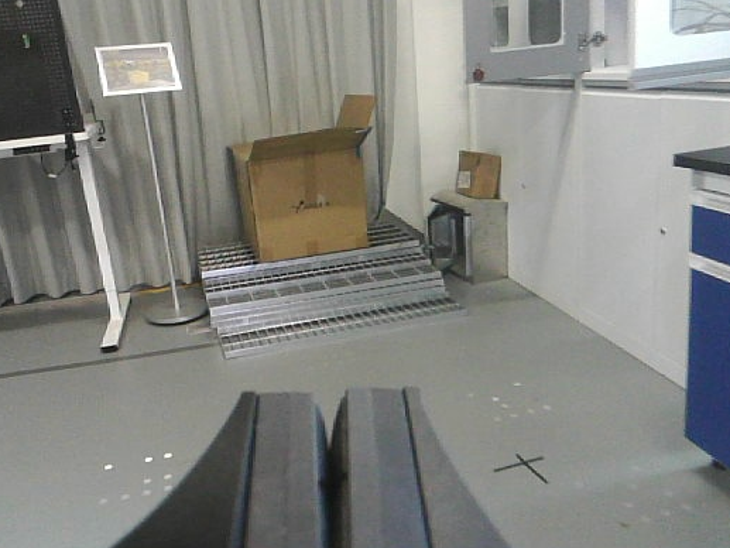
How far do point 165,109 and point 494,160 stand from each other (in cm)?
152.4

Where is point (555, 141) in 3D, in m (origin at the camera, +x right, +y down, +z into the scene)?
(0.708, -0.493, 2.634)

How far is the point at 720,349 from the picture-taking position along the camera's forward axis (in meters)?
1.56

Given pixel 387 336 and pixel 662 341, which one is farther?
pixel 387 336

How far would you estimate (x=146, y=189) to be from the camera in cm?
327.5

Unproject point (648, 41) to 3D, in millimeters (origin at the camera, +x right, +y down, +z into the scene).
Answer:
(582, -479, 1467)

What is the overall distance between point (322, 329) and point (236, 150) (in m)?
1.00

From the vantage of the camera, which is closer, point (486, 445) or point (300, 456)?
point (300, 456)

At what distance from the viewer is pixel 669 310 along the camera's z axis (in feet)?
7.07

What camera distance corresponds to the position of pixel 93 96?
10.203 ft

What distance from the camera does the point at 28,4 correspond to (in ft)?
7.81

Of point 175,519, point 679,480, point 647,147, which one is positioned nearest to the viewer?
point 175,519

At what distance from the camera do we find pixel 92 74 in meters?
3.08

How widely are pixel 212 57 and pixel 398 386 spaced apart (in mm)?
1928

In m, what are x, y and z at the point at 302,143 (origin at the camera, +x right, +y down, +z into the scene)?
(-0.248, -0.523, 2.763)

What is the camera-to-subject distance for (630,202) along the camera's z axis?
2.25m

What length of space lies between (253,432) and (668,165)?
216.2 centimetres

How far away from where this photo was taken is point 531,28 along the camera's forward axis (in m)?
2.44

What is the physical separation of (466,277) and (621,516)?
66.30 inches

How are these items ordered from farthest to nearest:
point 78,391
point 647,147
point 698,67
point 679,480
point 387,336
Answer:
1. point 387,336
2. point 78,391
3. point 647,147
4. point 679,480
5. point 698,67

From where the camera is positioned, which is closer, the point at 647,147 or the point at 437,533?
the point at 437,533

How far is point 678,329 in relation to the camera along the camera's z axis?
6.998 feet

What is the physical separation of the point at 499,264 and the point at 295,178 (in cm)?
100.8
